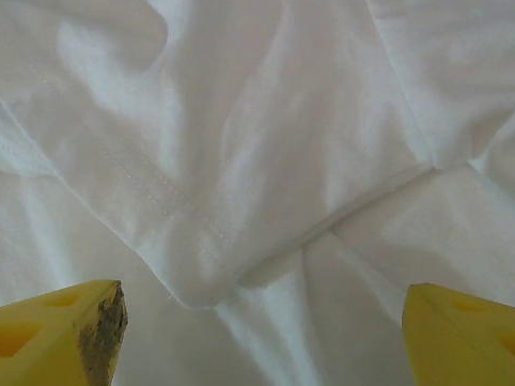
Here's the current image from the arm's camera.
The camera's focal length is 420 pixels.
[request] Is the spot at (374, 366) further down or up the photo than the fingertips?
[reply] down
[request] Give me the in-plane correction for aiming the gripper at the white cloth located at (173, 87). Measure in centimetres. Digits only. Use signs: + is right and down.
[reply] -3.1, -2.8
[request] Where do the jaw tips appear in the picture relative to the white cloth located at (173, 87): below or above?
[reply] below
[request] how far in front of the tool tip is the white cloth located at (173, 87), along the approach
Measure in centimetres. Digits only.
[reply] 6.9
